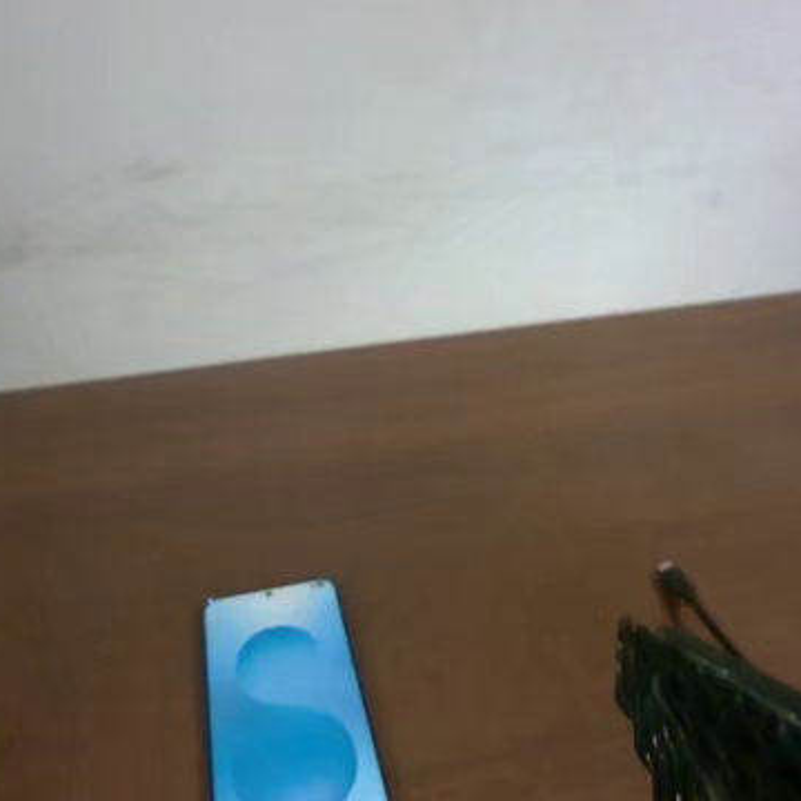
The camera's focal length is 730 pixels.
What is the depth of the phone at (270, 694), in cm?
35.3
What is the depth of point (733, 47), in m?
0.528
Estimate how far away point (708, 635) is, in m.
0.358
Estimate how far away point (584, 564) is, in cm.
40.4
